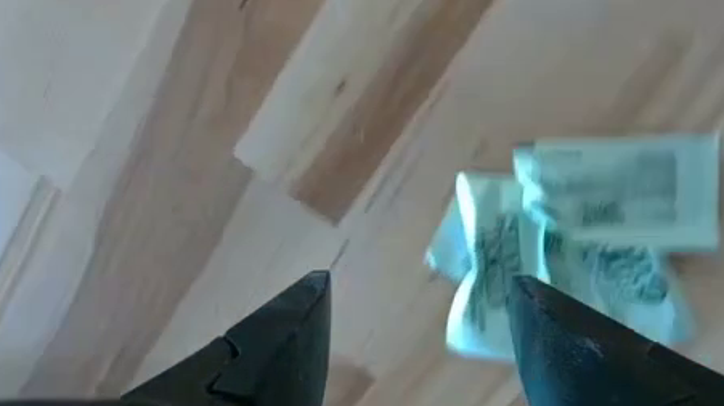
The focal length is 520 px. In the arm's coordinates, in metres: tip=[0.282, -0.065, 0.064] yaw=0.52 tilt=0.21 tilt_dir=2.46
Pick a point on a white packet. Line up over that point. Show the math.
White packet: pixel (625, 190)
Going straight down, the gripper lands at: (427, 237)
Offset right in the image ≈ 0.061 m
Offset up in the image ≈ 0.017 m
Image right, in the arm's axes = (cos(yaw), sin(yaw)) = (cos(0.52), sin(0.52)) = (0.868, 0.497)
Image up, in the arm's axes = (-sin(yaw), cos(yaw)) = (-0.497, 0.868)
Move = offset right × image right + offset up × image up = 0.061 × (0.868, 0.497) + 0.017 × (-0.497, 0.868) = (0.044, 0.045) m
New position = tip + move = (0.282, -0.065) + (0.044, 0.045) = (0.326, -0.020) m
Distance to move = √(0.044² + 0.045²) = 0.063 m
Lined up to begin with (within 0.02 m)? 0.063 ≥ 0.02, so no
